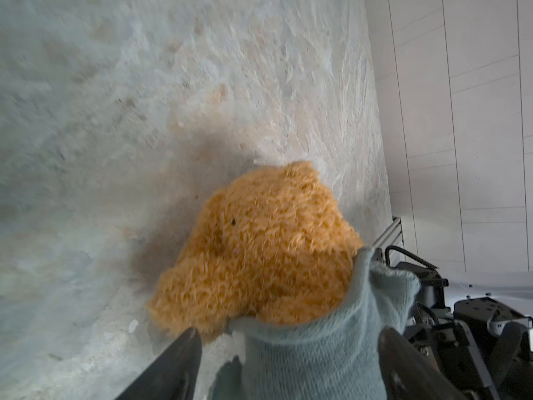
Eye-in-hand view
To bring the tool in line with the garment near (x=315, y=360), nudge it right.
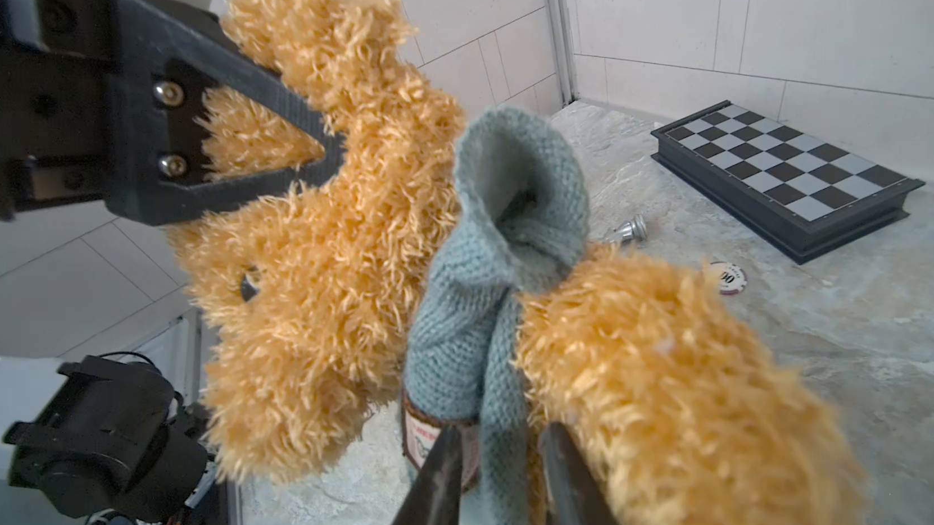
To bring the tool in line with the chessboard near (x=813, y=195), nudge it right.
